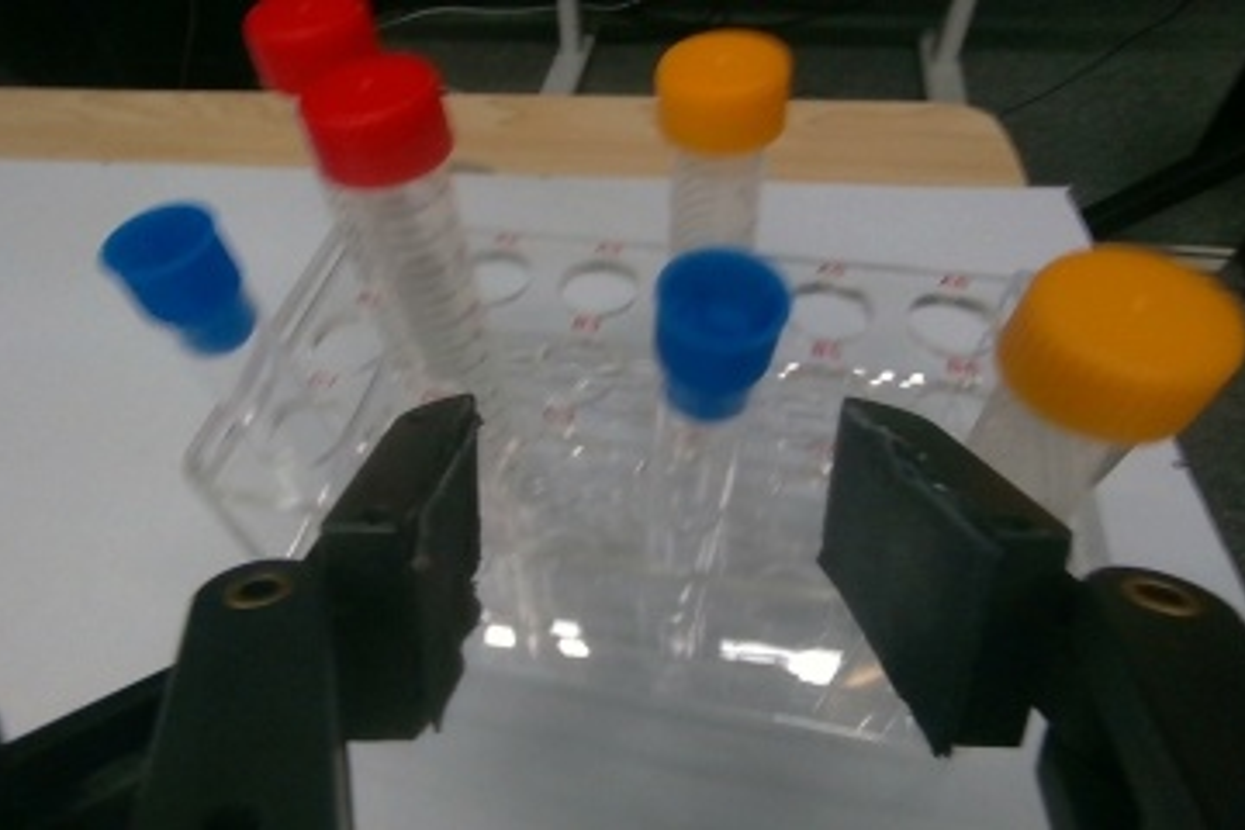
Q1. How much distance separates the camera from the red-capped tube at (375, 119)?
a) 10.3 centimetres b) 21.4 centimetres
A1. a

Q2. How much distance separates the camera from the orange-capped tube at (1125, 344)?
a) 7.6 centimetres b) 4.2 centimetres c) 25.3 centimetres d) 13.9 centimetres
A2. a

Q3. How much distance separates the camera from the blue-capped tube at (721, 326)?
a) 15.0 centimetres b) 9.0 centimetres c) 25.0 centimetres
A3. b

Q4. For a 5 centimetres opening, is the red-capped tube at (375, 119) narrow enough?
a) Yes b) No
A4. a

